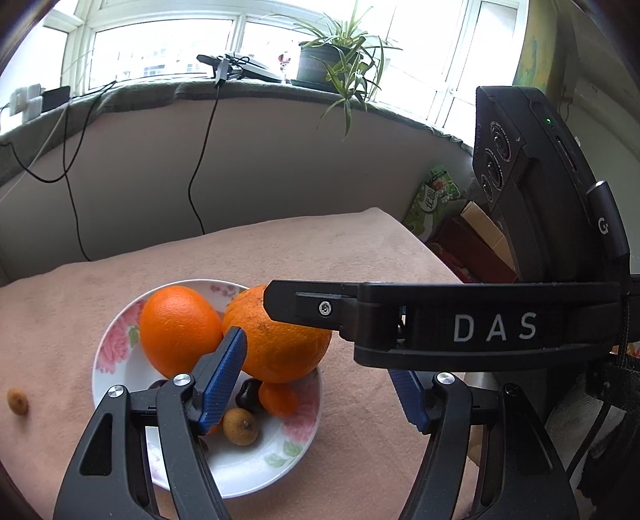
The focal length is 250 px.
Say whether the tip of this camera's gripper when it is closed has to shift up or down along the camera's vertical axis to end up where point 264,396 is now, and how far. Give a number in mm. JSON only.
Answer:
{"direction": "down", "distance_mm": 50}

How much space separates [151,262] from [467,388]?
30.5 centimetres

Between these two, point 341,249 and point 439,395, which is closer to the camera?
point 439,395

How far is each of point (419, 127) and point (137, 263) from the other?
0.697 meters

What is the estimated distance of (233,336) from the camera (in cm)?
10.4

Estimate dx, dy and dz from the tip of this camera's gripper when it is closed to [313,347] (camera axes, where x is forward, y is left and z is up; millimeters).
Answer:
(6, 1, -12)

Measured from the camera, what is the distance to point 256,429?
0.442 ft

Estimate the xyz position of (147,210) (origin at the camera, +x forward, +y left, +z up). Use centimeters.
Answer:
(33.9, 28.4, 9.5)

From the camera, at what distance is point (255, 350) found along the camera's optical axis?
0.128 meters

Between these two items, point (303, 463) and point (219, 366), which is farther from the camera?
point (303, 463)

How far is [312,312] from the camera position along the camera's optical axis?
89 mm

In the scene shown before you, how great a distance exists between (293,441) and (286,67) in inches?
47.81

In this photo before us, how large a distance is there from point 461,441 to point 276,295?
0.289 ft

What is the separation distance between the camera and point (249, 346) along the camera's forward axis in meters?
0.130

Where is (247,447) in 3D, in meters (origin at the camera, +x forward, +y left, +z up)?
(0.129, 0.046, -0.123)

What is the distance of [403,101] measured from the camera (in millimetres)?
1371

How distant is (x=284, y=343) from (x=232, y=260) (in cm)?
17.3

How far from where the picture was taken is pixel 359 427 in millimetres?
165

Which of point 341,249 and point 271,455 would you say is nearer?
point 271,455

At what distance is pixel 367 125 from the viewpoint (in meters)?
0.478

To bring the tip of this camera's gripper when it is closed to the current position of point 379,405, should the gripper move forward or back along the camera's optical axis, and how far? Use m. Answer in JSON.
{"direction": "forward", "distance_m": 0.051}

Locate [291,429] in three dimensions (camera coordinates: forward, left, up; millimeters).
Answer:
(140, 16, -110)

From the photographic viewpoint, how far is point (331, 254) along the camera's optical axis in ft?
1.057

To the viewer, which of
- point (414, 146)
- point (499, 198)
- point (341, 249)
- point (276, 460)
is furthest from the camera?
point (414, 146)

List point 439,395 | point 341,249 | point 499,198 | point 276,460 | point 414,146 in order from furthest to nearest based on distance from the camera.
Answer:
point 414,146 > point 341,249 > point 276,460 > point 499,198 > point 439,395

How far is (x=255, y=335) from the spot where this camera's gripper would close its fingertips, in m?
0.033

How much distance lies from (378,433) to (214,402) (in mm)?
153
